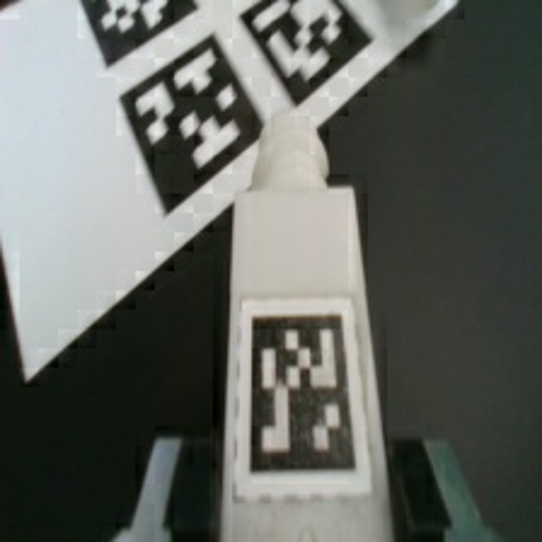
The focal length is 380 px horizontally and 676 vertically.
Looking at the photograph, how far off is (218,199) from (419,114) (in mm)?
89

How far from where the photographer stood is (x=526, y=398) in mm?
119

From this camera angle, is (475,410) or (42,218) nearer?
(475,410)

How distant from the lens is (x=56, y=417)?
0.116 m

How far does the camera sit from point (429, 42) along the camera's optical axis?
7.23 inches

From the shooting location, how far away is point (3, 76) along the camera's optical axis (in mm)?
174

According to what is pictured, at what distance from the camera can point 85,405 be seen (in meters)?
0.117

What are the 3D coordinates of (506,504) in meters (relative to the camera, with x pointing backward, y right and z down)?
(-0.107, 0.065, 0.038)

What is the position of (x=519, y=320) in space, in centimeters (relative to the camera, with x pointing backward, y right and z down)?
(-12.8, 8.2, 1.0)

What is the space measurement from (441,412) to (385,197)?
0.169 ft

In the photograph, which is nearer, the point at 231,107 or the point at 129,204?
the point at 129,204

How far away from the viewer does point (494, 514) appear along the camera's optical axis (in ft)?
0.349

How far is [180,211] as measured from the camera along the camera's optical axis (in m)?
0.145

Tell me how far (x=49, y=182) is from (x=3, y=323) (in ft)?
0.121

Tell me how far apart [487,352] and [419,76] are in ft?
0.268

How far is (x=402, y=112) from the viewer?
16.6cm

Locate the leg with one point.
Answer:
[296,339]

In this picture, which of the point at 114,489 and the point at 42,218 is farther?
the point at 42,218
